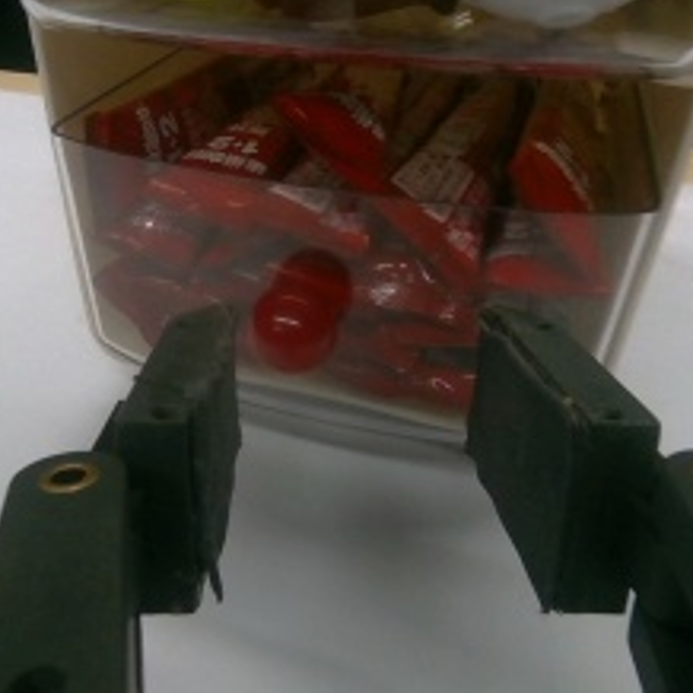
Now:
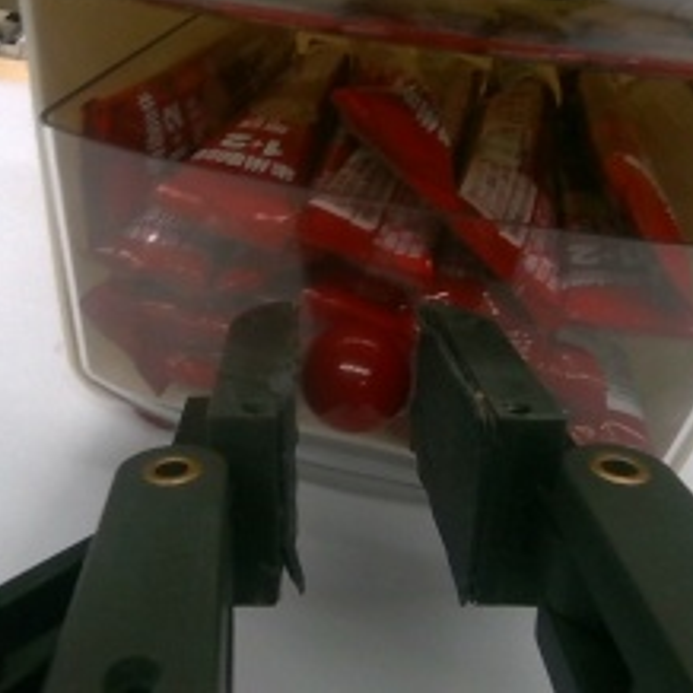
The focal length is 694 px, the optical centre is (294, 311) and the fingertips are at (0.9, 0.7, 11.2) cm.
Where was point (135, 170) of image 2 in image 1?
[134, 169]
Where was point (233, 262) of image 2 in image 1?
[214, 243]
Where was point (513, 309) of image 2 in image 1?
[438, 275]
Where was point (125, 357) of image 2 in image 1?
[132, 325]
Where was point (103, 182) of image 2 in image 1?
[106, 180]
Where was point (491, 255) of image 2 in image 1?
[415, 230]
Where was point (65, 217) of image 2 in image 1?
[76, 210]
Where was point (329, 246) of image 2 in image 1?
[284, 227]
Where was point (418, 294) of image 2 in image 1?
[358, 264]
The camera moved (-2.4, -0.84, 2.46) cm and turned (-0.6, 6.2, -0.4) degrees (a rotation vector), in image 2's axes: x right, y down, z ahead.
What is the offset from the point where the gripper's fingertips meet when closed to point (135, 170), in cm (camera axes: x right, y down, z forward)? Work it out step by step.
Same point in image 1: (134, 169)
Lens distortion: small
With the camera's turn undone = (134, 169) rotated by (0.6, -6.2, 0.4) degrees = (53, 155)
Parallax in x = 53 - 135 = -82 px
Pixels from centre = 53 - 294 = -241 px
Depth = (focal length * move right - pixels from centre * move ahead) / parallax = (694 * (-2.4) - (-241) * 2.46) / (-82) = (-1665.6 - (-592.86)) / (-82) = -1072.74 / (-82) = 13.1 cm
Right of the camera = (x - centre x) * depth / focal length = (135 - 294) * 13.1 / 694 = -3.0 cm
Down from the camera = (y - centre y) * depth / focal length = (170 - 311) * 13.1 / 694 = -2.7 cm
Offset = (right, down, depth) - fingertips = (-3.0, -2.7, 13.1) - (0.9, 0.7, 11.2) = (-3.9, -3.4, 1.9) cm
If I closed now, would that point be between the fingertips? no
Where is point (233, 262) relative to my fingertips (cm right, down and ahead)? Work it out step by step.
Same point in image 1: (214, 243)
Lens distortion: small
With the camera's turn undone = (214, 243) rotated by (0.6, -6.2, 0.4) degrees = (137, 233)
Parallax in x = 137 - 233 = -96 px
Pixels from centre = 137 - 294 = -157 px
Depth = (focal length * move right - pixels from centre * move ahead) / parallax = (694 * (-2.4) - (-157) * 2.46) / (-96) = (-1665.6 - (-386.22)) / (-96) = -1279.38 / (-96) = 13.3 cm
Right of the camera = (x - centre x) * depth / focal length = (233 - 294) * 13.3 / 694 = -1.2 cm
Down from the camera = (y - centre y) * depth / focal length = (262 - 311) * 13.3 / 694 = -0.9 cm
Offset = (right, down, depth) - fingertips = (-1.2, -0.9, 13.3) - (0.9, 0.7, 11.2) = (-2.1, -1.6, 2.1) cm
If I closed now, would that point be between the fingertips? no
